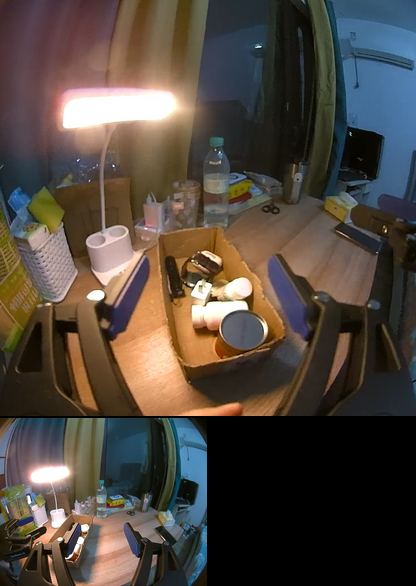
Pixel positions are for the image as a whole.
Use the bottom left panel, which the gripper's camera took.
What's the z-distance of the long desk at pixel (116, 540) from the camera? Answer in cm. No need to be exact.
33 centimetres
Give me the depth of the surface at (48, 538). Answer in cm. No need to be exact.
30 centimetres
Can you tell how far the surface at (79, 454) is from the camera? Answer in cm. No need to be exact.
45 centimetres
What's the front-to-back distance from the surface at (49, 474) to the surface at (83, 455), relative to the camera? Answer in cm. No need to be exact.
22 centimetres
